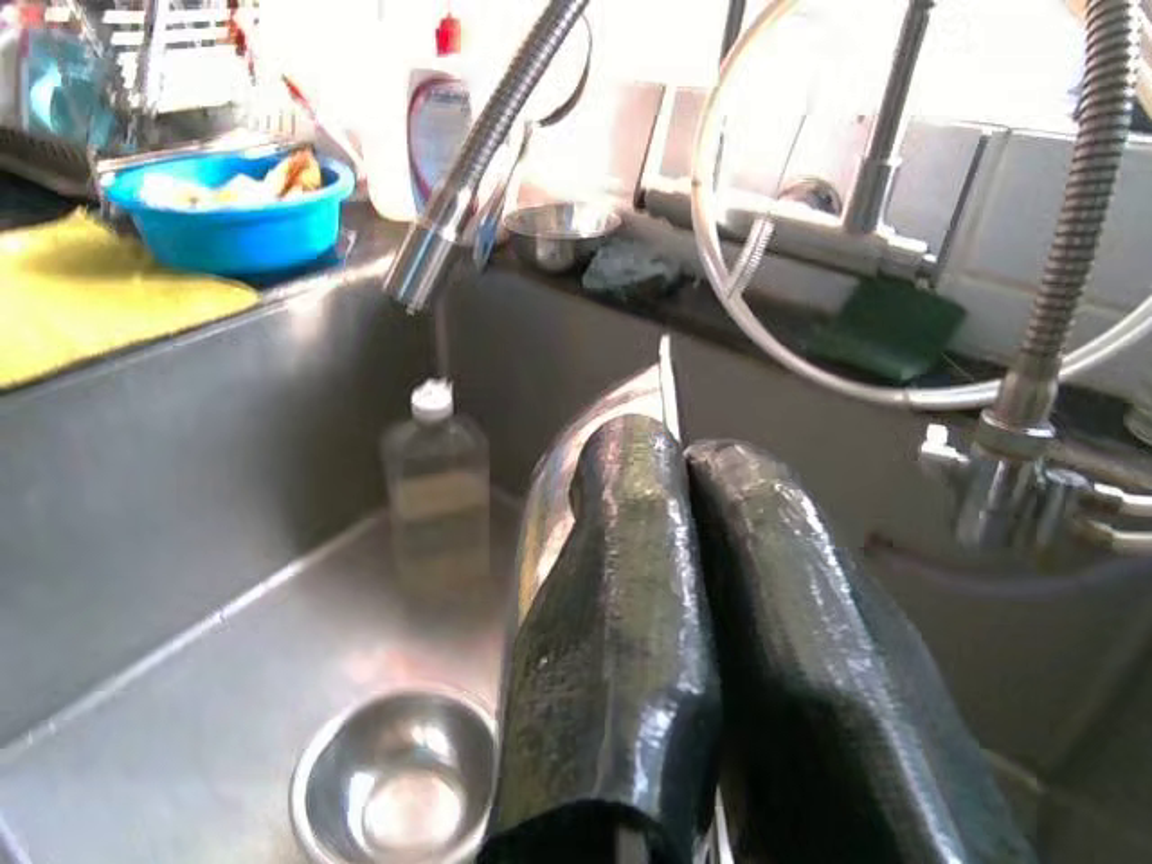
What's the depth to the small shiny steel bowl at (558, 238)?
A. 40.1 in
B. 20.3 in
B
